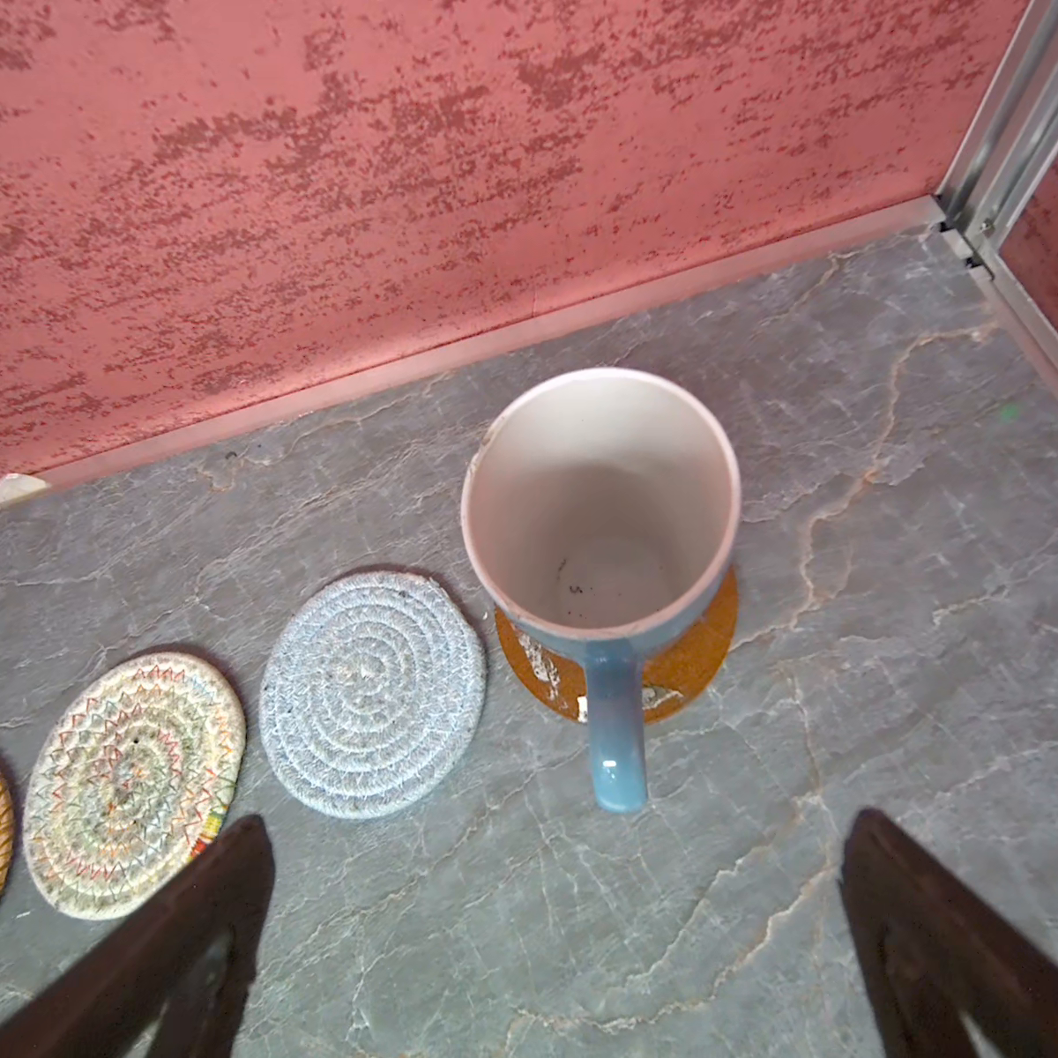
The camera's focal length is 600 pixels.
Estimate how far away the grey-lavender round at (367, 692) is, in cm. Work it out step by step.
True size ~ 10.7 cm
Opposite edges: (298, 610), (442, 780)
Size in pixels = sqrt((442 - 298)**2 + (780 - 610)**2) = 223 px
Depth = focal length * true size / size in pixels = 600 * 10.7 / 223 = 28.8 cm
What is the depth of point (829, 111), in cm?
30.7
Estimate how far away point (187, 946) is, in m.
0.07
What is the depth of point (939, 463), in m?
0.28
